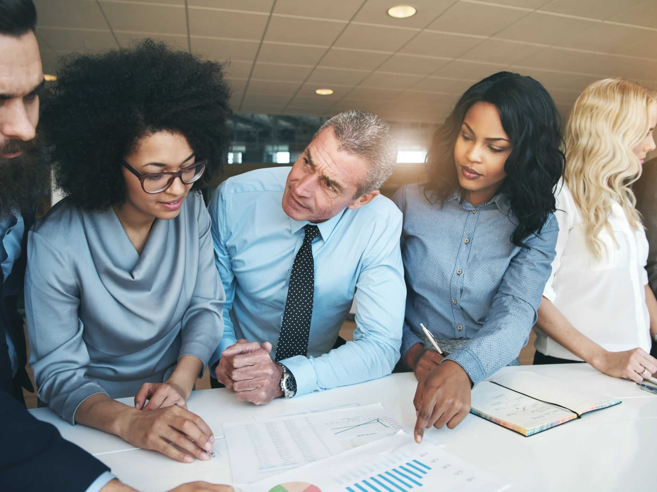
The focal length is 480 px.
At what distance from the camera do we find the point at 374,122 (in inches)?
65.0

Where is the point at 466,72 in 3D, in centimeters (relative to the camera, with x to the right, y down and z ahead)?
(181, -229, 629)

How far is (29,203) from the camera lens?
127 centimetres

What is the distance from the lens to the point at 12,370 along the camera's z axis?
1.35 meters

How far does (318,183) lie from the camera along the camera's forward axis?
5.16ft

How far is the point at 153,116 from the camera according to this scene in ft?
4.28

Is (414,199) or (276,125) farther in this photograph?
(276,125)

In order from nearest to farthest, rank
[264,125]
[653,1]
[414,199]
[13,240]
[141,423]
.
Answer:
[141,423]
[13,240]
[414,199]
[653,1]
[264,125]

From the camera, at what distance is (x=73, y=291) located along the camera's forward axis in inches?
50.2

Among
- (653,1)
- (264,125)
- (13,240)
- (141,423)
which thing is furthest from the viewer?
(264,125)

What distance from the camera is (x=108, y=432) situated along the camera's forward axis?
3.48ft

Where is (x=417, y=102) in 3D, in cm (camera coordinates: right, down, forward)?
(146, -237, 788)

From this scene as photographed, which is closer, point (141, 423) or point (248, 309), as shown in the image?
point (141, 423)

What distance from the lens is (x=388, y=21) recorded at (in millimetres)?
4773

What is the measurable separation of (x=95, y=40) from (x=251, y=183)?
14.7 feet

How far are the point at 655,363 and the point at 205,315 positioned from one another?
4.73 feet

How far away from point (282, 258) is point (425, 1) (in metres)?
3.65

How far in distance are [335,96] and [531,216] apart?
21.6 ft

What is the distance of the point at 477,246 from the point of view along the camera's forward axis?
66.6 inches

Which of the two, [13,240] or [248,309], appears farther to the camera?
[248,309]

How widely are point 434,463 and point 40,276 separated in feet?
3.41

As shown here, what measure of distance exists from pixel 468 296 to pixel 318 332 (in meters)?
0.55

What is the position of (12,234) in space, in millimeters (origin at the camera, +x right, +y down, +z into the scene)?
(-854, -31, 1313)
